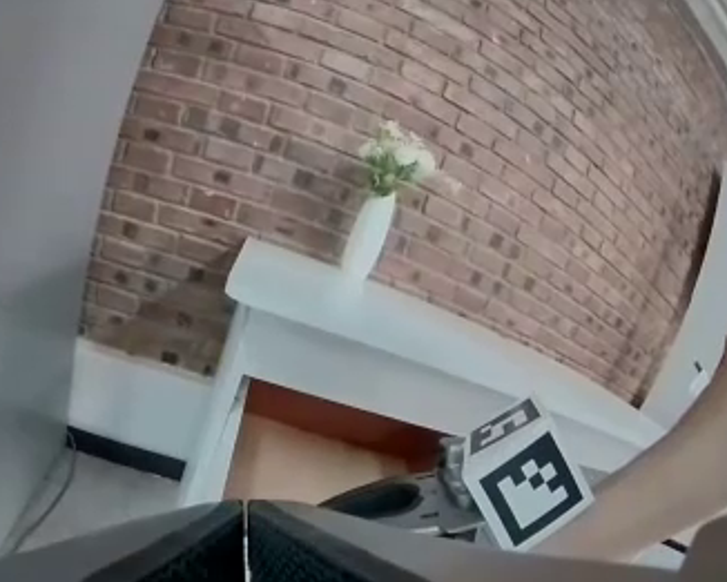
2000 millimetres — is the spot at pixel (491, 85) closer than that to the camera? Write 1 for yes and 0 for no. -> 1
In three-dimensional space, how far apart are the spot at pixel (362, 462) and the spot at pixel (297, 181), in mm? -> 630 millimetres
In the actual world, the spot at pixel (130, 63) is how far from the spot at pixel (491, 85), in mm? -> 891 millimetres
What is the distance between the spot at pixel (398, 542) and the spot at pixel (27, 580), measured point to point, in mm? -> 85 millimetres
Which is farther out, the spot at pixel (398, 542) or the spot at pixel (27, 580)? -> The spot at pixel (398, 542)
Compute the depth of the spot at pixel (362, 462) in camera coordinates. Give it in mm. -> 470 millimetres
